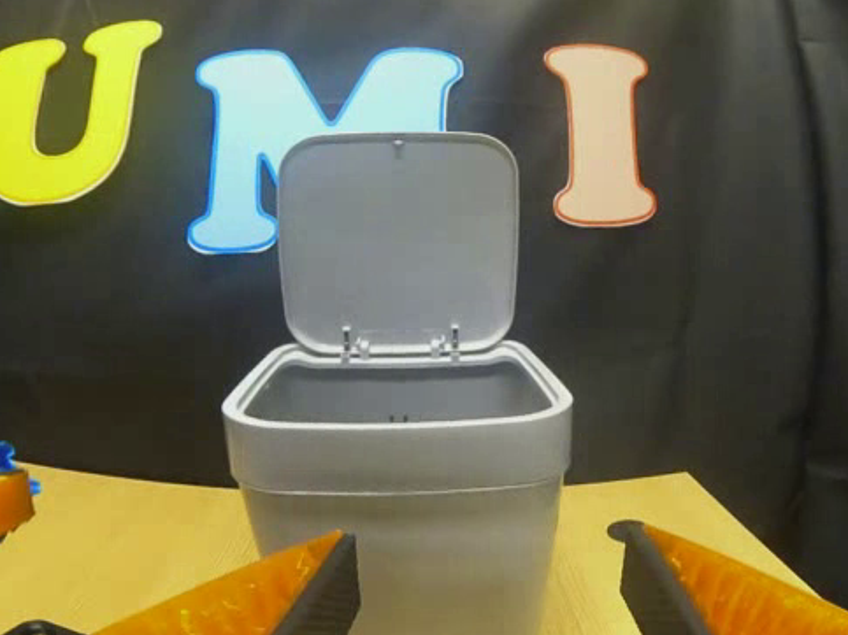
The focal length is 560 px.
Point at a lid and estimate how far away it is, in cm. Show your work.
Pixel: (399, 200)
Edge pixels: (278, 243), (517, 243)
Apparent size = 517 - 278 = 239 px
Physical size ≈ 19.3 cm
Distance from the camera = focal length * physical size / apparent size = 560 * 19.3 / 239 = 45.2 cm
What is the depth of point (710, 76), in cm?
74.2
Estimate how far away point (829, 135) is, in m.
0.721
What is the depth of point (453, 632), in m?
0.307
